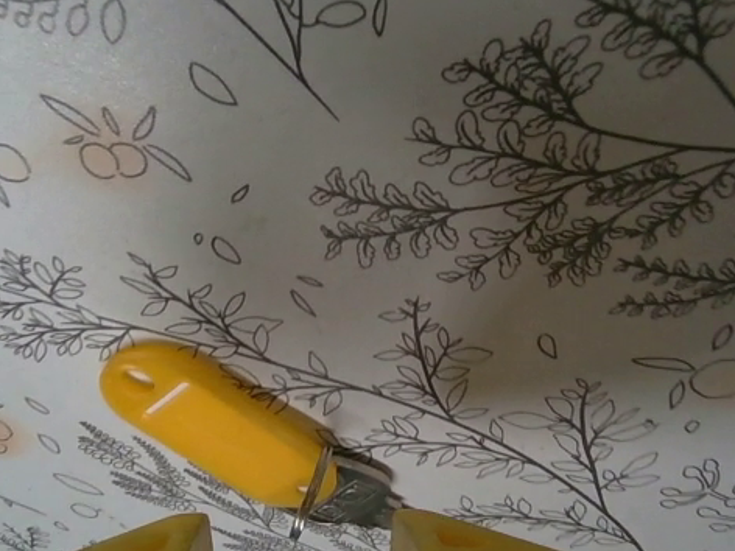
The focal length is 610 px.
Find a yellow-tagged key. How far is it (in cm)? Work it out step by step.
Pixel: (173, 394)
Edges: (113, 357), (312, 478)
Size in pixels = √((312 − 113)² + (478 − 357)²) = 233 px
Physical size ≈ 4.3 cm
Distance from the camera = focal length × physical size / size in pixels = 610 × 4.3 / 233 = 11.3 cm
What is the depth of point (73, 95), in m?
0.072
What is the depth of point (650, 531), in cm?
12.3
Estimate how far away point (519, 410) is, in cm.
10.2
